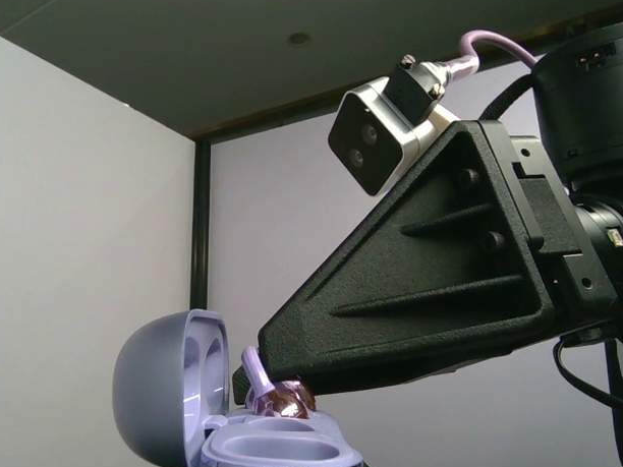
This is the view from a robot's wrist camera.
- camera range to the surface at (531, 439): 69.7 cm.
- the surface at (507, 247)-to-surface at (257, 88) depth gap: 249.3 cm.
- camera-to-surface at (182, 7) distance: 192.7 cm.
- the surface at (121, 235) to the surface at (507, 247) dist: 83.4 cm.
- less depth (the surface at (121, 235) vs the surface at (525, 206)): The surface at (525, 206).
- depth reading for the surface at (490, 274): 13.4 cm.
